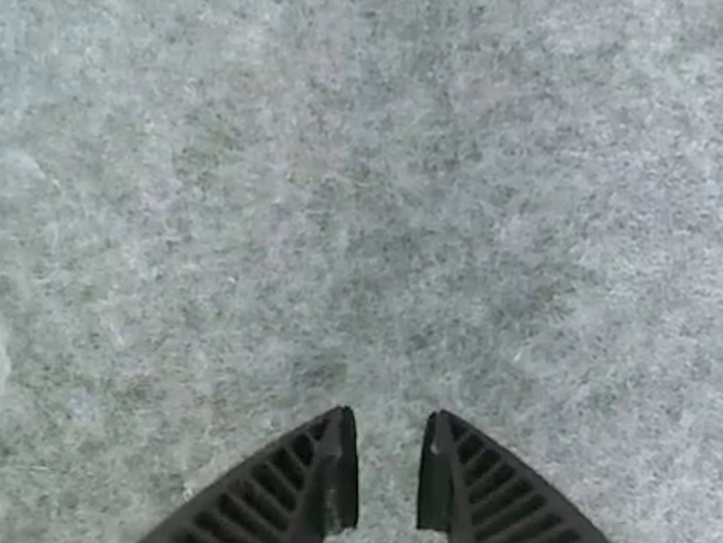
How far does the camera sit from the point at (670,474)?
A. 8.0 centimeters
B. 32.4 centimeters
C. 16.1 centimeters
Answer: C
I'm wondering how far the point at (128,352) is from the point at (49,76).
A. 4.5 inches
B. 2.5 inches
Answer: B
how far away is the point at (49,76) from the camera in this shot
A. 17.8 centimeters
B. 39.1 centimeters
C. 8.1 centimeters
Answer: A
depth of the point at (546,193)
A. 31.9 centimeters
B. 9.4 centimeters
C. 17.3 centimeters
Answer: C
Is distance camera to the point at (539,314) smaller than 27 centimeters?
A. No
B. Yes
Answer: B
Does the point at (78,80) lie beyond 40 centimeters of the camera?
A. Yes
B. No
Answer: B
